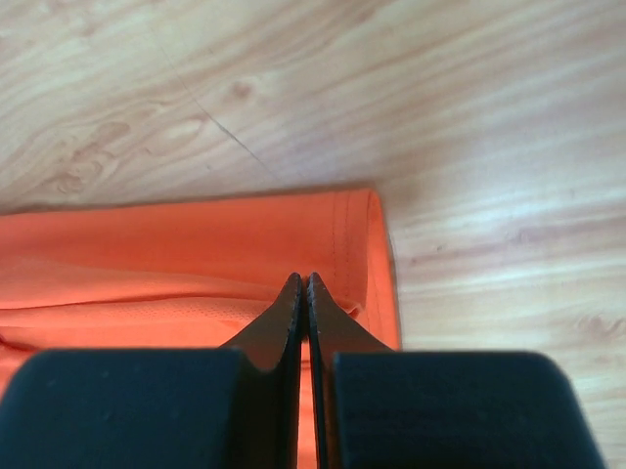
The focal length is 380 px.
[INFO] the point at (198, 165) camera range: 22.1cm
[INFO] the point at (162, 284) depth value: 23.3cm
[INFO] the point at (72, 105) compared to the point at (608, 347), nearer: The point at (608, 347)
